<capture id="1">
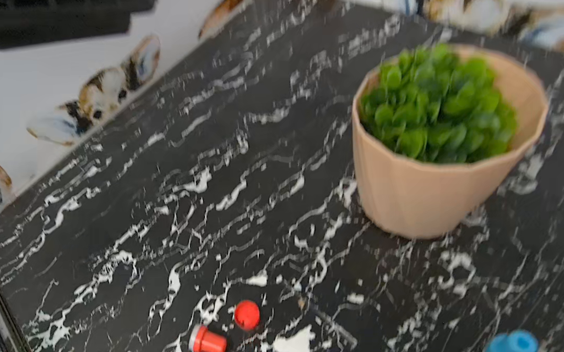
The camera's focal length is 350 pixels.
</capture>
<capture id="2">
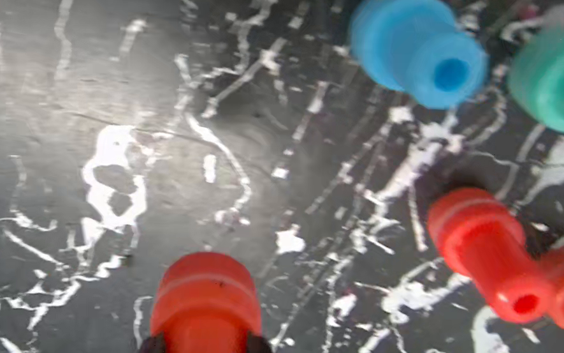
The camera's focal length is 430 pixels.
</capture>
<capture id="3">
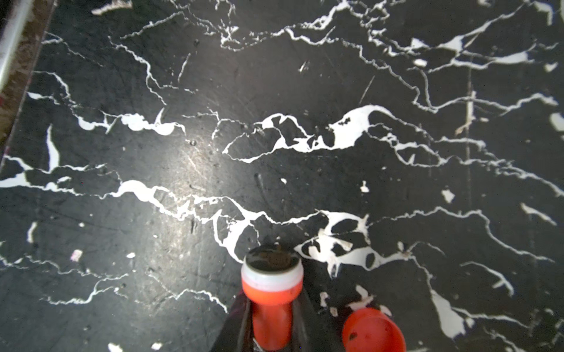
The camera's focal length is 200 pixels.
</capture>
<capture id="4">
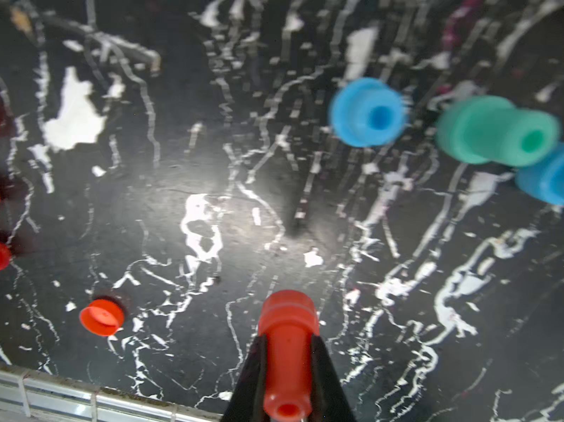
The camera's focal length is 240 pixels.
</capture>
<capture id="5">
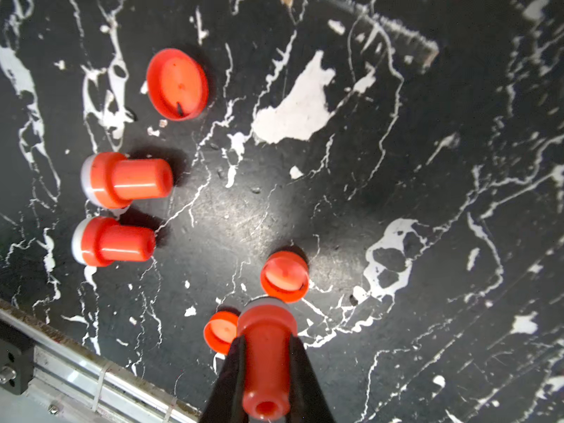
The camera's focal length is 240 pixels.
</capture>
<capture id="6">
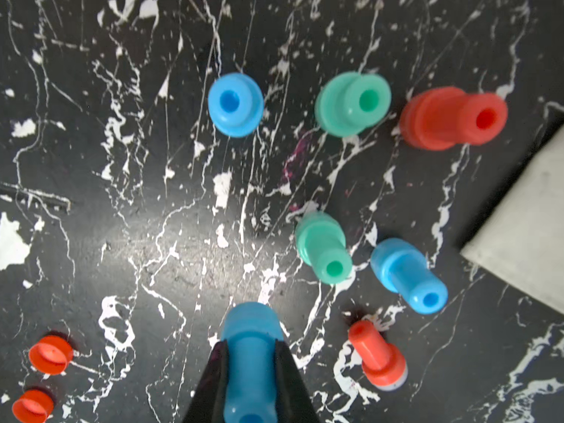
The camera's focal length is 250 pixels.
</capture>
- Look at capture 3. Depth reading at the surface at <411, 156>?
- Approximately 9.9cm.
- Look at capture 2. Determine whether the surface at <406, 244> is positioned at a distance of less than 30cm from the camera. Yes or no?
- yes
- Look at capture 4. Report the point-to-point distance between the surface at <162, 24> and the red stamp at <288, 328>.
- ~13.2cm
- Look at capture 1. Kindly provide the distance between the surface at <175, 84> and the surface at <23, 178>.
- Best guess: 31.4cm.
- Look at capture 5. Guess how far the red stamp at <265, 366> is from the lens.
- 7.7cm, roughly.
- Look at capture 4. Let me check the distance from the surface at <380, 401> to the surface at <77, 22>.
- Approximately 30.5cm.
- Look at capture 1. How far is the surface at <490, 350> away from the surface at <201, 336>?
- ~24.5cm
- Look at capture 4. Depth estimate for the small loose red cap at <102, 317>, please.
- Roughly 17.6cm from the viewpoint.
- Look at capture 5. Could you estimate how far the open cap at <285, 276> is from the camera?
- It's about 12.9cm away.
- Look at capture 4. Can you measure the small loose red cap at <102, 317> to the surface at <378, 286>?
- I get 19.7cm.
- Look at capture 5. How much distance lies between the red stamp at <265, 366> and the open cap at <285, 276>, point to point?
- Roughly 5.4cm in a straight line.
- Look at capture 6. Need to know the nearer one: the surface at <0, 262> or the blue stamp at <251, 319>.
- The blue stamp at <251, 319> sits closer.
